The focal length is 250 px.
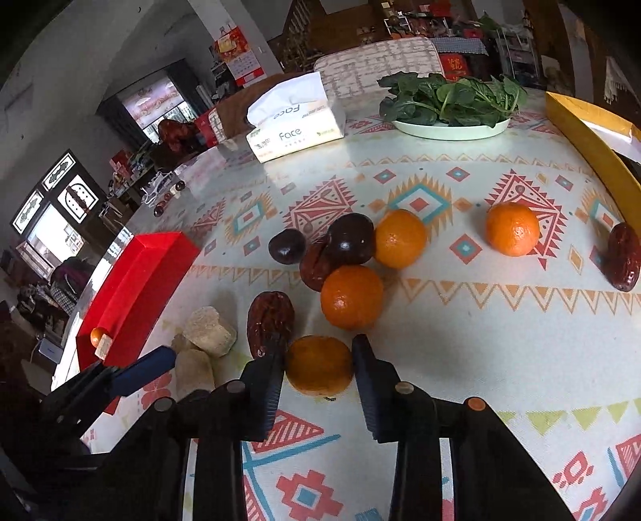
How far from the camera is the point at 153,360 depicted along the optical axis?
0.131 m

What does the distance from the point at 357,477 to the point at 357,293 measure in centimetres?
9.2

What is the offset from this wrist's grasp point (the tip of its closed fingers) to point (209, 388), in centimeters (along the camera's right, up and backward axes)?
(-6.9, -3.4, -0.4)

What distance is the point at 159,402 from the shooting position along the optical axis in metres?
0.063

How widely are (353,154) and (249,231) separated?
149 mm

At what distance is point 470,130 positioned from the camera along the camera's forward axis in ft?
0.602

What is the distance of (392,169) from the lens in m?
0.216

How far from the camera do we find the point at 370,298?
0.386ft

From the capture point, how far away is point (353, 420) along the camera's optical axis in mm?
106

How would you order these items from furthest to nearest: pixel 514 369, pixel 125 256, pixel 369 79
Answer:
pixel 369 79 → pixel 125 256 → pixel 514 369

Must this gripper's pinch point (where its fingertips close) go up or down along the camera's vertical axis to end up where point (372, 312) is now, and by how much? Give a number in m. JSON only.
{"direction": "up", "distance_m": 0.019}

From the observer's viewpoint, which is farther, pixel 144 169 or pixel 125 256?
pixel 144 169

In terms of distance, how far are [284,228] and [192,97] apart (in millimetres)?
7377

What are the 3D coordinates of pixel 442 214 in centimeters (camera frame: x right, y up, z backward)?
(9.2, 4.6, -15.9)

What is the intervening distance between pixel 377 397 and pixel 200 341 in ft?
0.408

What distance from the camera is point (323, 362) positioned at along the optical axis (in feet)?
0.337

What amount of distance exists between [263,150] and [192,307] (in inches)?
9.94

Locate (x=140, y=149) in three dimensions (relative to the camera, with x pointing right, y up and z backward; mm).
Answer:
(-2864, 2079, -2843)

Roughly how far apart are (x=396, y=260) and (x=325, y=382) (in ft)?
0.240

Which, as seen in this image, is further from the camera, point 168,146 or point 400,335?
point 168,146

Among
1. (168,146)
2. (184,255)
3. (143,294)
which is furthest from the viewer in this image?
(168,146)

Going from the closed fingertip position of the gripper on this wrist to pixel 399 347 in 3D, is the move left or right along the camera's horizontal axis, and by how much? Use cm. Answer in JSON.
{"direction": "right", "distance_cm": 4.2}

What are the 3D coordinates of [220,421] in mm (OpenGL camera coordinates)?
(-29, -43, -61)

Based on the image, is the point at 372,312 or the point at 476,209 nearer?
the point at 372,312

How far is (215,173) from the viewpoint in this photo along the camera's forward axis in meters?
0.458

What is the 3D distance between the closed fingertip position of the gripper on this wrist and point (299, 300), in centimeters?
4.3

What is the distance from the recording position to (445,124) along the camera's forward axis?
21.2 centimetres
